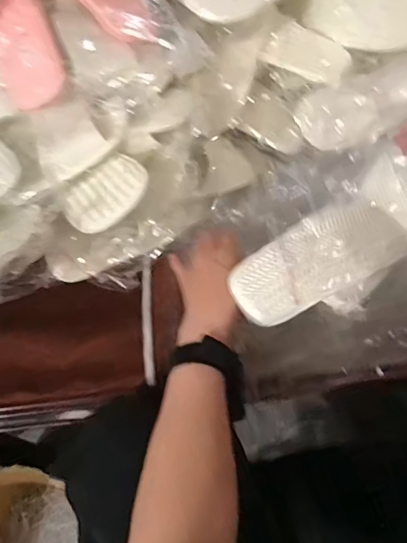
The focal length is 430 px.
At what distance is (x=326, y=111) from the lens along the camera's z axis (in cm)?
61.1

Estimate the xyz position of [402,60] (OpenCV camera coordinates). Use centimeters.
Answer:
(27.3, -28.8, 56.3)

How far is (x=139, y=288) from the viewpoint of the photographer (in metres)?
0.569

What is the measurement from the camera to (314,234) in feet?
1.622

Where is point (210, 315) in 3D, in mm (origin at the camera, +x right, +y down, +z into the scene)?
(7, 43, 438)

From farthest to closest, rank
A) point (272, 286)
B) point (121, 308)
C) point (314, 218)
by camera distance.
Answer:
1. point (121, 308)
2. point (314, 218)
3. point (272, 286)

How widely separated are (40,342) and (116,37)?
1.336ft

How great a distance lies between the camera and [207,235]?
0.555 m

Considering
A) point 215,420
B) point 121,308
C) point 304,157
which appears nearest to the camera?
point 215,420

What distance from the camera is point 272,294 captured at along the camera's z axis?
454 mm

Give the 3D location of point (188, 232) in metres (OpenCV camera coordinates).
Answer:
(-0.019, -0.052, 0.562)

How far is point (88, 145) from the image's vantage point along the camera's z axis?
507 mm

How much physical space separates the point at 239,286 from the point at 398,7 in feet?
1.424

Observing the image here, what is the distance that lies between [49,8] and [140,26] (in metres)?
0.143

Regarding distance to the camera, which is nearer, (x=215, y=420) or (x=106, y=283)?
(x=215, y=420)

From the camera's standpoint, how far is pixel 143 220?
0.588 meters

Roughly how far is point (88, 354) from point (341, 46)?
0.563m

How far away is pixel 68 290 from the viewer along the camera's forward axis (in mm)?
585

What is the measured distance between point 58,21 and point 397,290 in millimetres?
550

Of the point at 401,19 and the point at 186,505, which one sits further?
the point at 401,19

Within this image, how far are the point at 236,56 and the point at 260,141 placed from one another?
0.126m

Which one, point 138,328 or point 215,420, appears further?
point 138,328

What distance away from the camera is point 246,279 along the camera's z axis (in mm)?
459
